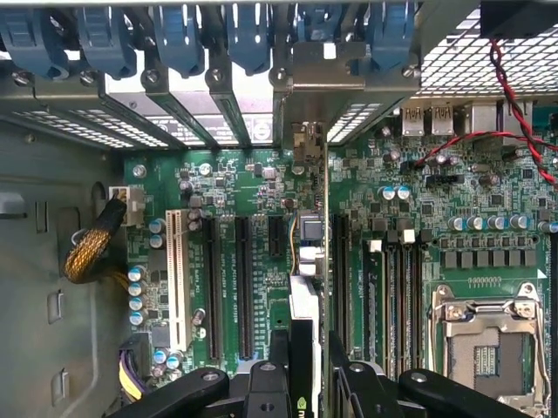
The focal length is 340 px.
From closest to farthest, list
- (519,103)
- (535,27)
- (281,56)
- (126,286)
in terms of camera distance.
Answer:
(535,27) → (281,56) → (519,103) → (126,286)

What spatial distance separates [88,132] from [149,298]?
0.361 ft

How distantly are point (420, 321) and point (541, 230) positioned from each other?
0.327ft

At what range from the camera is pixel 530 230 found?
22.2 centimetres

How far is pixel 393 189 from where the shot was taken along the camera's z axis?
214 millimetres

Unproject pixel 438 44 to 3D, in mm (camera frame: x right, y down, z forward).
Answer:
(56, -59, 120)

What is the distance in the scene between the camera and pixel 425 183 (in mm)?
221

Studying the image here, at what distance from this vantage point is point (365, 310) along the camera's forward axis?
0.22 meters

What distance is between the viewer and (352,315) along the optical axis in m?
0.22

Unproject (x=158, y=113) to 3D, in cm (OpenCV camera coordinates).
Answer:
(-4.8, -4.0, 13.7)

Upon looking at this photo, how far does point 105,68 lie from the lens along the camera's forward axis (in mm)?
99

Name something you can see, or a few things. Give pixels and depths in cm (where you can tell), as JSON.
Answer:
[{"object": "motherboard", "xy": [253, 192], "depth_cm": 22.0}, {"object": "CPU socket", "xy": [489, 349], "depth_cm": 22.2}, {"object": "braided cable", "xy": [91, 249]}, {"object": "gpu", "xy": [306, 261]}]

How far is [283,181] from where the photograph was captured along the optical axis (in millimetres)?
220

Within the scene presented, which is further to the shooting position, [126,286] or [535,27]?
[126,286]

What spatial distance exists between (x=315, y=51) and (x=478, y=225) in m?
0.17

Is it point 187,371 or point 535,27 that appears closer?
point 535,27

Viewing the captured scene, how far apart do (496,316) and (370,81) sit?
187mm

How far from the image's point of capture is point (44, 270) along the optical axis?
0.15 meters
